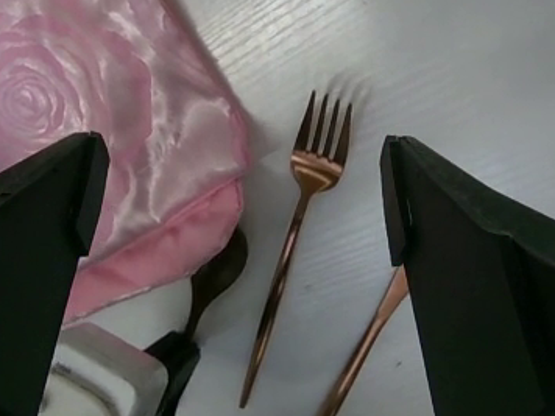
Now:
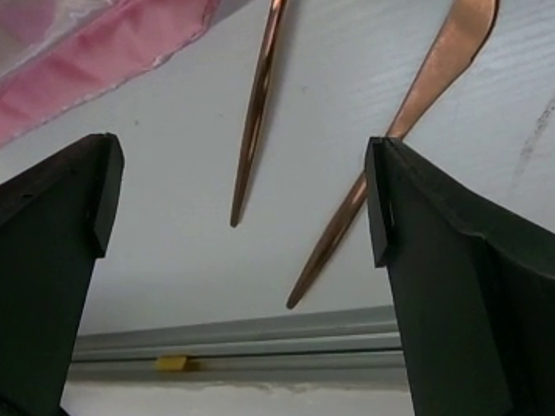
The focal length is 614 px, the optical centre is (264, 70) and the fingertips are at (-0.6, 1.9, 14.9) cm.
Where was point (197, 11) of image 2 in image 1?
[217, 233]
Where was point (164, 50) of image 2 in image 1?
[193, 261]
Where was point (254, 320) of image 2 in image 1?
out of view
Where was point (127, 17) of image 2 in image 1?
[169, 234]
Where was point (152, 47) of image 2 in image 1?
[184, 257]
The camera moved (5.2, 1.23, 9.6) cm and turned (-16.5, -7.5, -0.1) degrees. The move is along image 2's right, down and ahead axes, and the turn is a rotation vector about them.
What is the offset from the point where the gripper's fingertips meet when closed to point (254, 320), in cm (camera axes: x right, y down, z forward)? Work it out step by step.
In image 1: out of view, so can't triangulate
Depth ≈ 35.1 cm
Right of the camera = (x − centre x) × depth ÷ focal length = (254 − 264) × 35.1 ÷ 614 = -0.6 cm
Down from the camera = (y − centre y) × depth ÷ focal length = (320 − 70) × 35.1 ÷ 614 = 14.3 cm
Offset = (right, down, depth) − fingertips = (-0.6, 14.3, 35.1) − (-0.6, 1.9, 14.9) = (0.0, 12.4, 20.2) cm
Is that point where the fingertips would close? no
